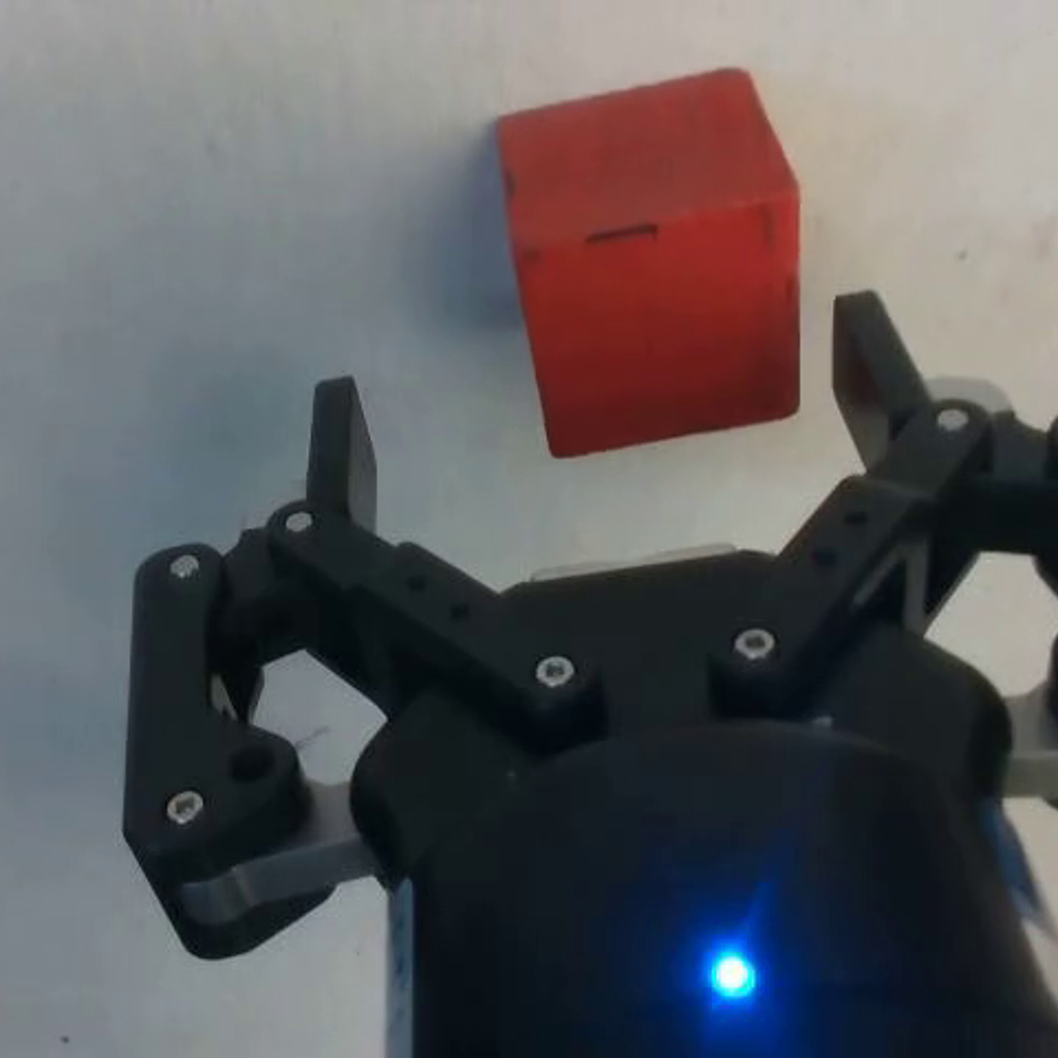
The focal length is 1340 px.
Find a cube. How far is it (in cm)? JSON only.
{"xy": [649, 258], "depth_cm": 23.3}
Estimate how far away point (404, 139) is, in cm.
27.2
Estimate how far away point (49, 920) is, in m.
0.47
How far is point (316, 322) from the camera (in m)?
0.30
